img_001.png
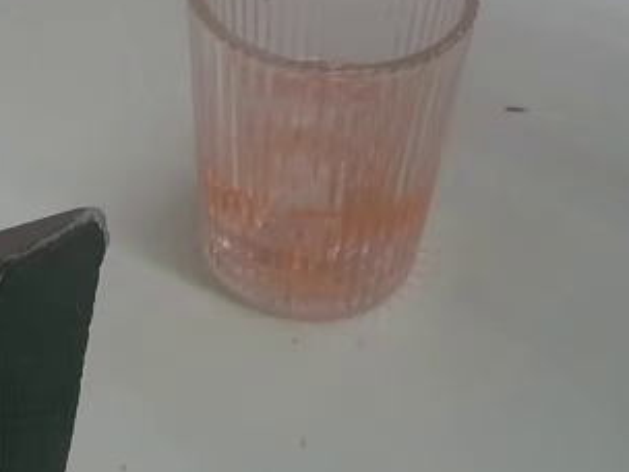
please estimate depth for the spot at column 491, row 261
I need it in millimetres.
260 millimeters

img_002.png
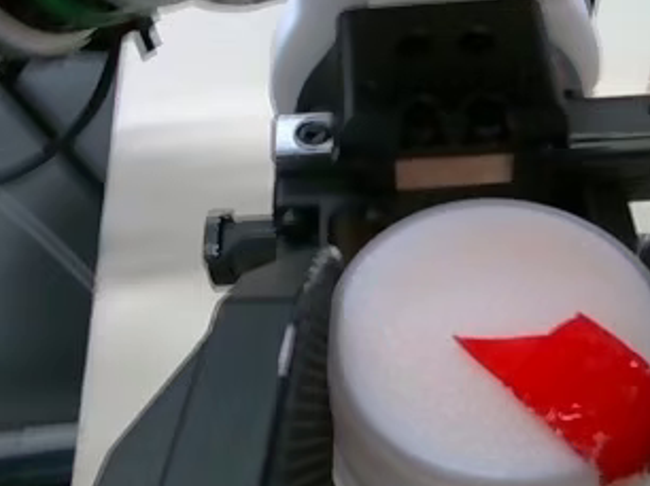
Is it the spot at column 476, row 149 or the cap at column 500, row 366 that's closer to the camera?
the cap at column 500, row 366

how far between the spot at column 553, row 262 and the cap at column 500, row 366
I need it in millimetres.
22 millimeters

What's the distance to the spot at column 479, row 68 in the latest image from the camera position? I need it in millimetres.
128 millimeters

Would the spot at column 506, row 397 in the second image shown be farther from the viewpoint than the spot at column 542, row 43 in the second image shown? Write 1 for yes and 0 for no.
0

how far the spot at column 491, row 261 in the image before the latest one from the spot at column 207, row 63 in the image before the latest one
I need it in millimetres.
114 millimeters

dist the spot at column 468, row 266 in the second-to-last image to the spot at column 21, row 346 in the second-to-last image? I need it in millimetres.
197 millimeters

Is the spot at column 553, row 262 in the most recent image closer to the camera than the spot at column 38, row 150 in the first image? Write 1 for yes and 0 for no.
1

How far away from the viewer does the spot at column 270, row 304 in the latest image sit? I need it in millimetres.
79 millimeters

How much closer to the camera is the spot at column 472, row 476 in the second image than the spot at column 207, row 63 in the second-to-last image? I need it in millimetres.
120 millimeters

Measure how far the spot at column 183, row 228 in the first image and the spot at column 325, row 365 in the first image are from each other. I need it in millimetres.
65 millimeters

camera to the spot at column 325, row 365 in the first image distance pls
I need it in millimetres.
236 millimeters

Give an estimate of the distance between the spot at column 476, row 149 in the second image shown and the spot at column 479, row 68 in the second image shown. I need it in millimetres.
13 millimeters

